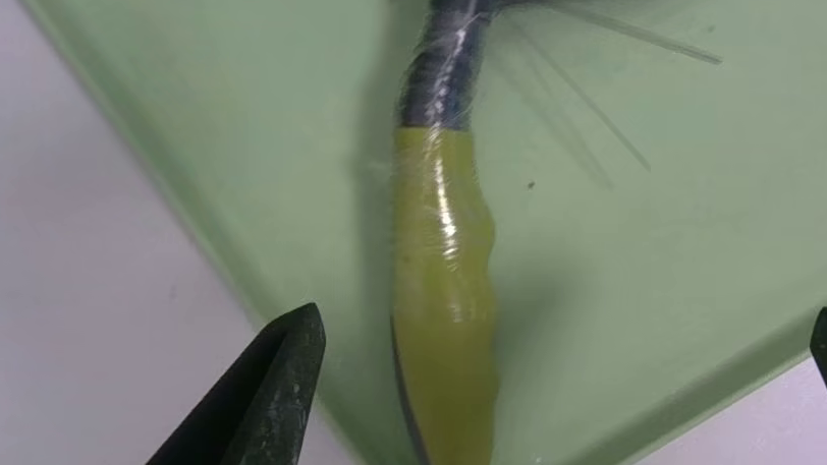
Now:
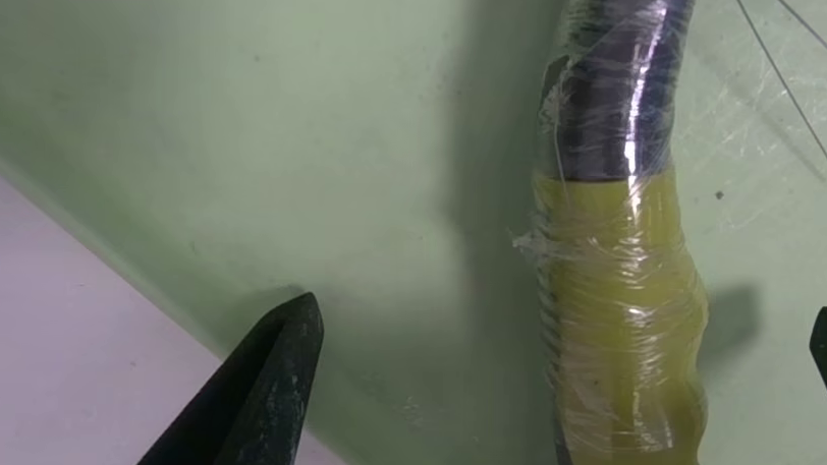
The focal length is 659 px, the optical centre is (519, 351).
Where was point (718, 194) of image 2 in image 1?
[530, 185]
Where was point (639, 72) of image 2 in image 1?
[445, 71]
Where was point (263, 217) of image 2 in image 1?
[235, 152]
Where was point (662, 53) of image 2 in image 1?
[460, 64]
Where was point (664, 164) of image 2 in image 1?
[461, 125]
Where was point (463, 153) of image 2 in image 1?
[367, 132]
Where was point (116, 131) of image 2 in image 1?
[160, 86]
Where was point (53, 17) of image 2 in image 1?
[142, 19]
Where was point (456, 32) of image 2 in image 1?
[372, 60]
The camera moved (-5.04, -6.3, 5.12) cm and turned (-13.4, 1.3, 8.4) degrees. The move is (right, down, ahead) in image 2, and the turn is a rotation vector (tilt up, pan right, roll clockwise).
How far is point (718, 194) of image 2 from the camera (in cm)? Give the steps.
Same point in image 1: (530, 185)
Lens distortion: small
With the camera's turn undone = (530, 185) rotated by (13.4, -1.3, -8.4) degrees = (477, 9)
Parallax in x = 477 - 718 = -241 px
Pixels from centre = 477 - 519 = -42 px
Depth = (focal length * move right - pixels from centre * move ahead) / parallax = (659 * (-5.04) - (-42) * 5.12) / (-241) = (-3321.36 - (-215.04)) / (-241) = -3106.32 / (-241) = 12.9 cm
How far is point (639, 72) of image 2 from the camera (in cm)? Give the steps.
Same point in image 1: (445, 71)
Lens distortion: small
With the camera's turn undone = (445, 71) rotated by (13.4, -1.3, -8.4) degrees = (360, -118)
Parallax in x = 360 - 639 = -279 px
Pixels from centre = 360 - 519 = -159 px
Depth = (focal length * move right - pixels from centre * move ahead) / parallax = (659 * (-5.04) - (-159) * 5.12) / (-279) = (-3321.36 - (-814.08)) / (-279) = -2507.28 / (-279) = 9.0 cm
